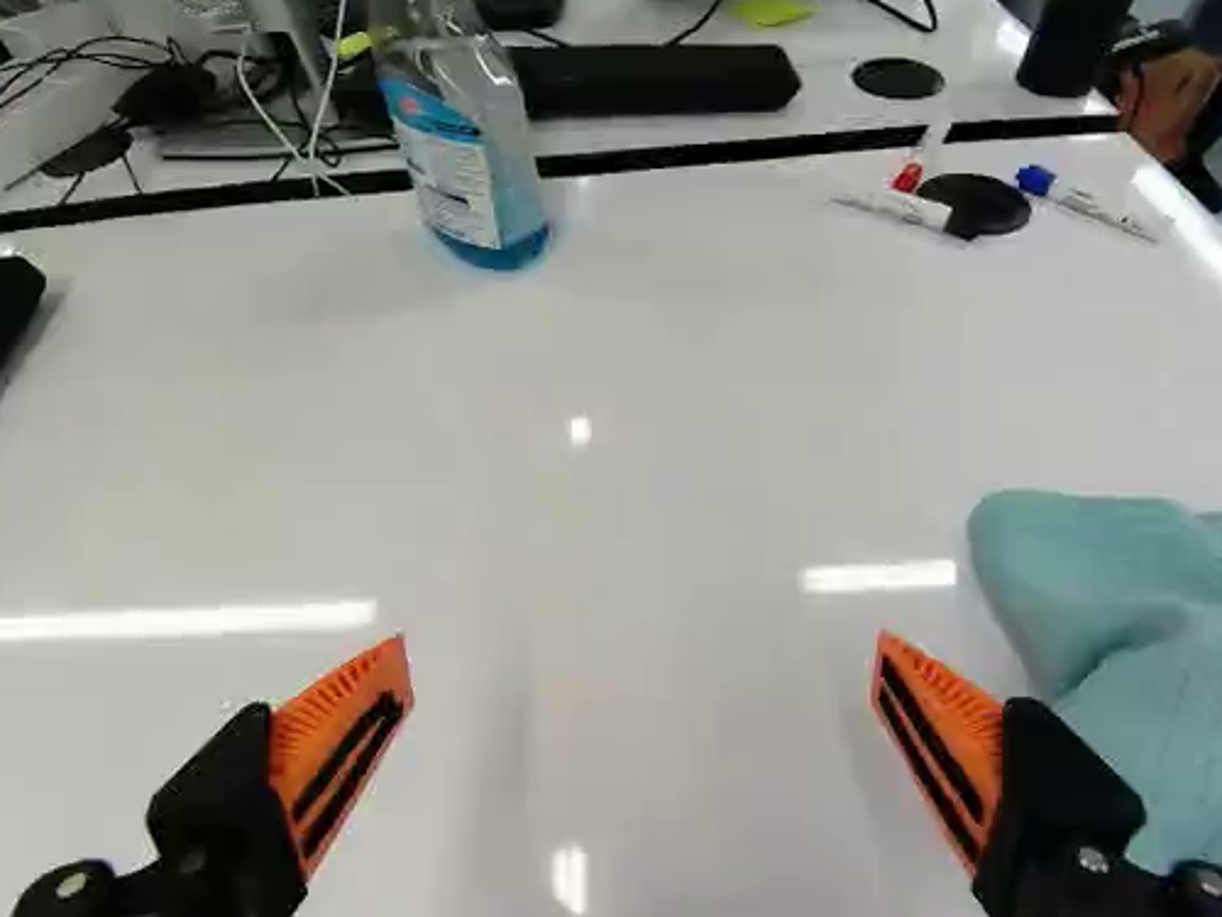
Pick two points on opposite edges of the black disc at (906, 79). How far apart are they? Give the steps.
True span ≈ 8.9 cm
Endpoints: (854, 72), (943, 85)
Apparent span = √((943 − 854)² + (85 − 72)²) = 90 px
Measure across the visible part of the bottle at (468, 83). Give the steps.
True span ≈ 8.5 cm
Endpoints: (390, 109), (513, 69)
Apparent span = √((513 − 390)² + (109 − 69)²) = 129 px
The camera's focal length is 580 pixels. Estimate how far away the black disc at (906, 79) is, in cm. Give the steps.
Distance = focal length × true span / apparent span = 580 × 8.9 / 90 = 57.4 cm
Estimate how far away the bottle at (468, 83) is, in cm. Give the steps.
Distance = focal length × true span / apparent span = 580 × 8.5 / 129 = 38.2 cm
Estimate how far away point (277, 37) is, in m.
0.493
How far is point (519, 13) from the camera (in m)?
0.683
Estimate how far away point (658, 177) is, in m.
0.514
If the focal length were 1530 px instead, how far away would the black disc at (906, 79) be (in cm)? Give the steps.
Distance = focal length × true span / apparent span = 1530 × 8.9 / 90 = 151.3 cm
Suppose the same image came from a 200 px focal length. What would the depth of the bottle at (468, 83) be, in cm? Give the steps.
Distance = focal length × true span / apparent span = 200 × 8.5 / 129 = 13.2 cm
